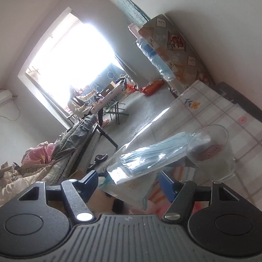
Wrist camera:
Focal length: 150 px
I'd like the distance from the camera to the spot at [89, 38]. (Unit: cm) about 304.6 centimeters
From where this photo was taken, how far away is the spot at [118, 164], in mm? about 298 millimeters
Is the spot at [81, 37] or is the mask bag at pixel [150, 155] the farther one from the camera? the spot at [81, 37]
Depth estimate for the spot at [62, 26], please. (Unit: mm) about 2609 millimeters
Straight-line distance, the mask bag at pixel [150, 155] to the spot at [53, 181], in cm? about 79.4 centimeters
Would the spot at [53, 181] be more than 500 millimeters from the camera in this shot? yes
